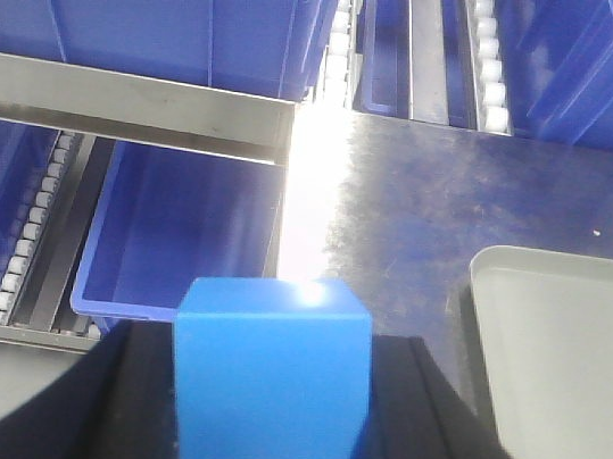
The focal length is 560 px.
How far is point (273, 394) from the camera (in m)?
0.093
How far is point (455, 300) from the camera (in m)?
0.391
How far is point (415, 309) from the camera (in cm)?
38.3
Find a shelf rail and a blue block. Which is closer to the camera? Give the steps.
Shelf rail: pixel (101, 101), depth ~ 55.4 cm
Blue block: pixel (271, 386), depth ~ 9.3 cm
Comparison: 9.3 < 55.4
Closer: blue block
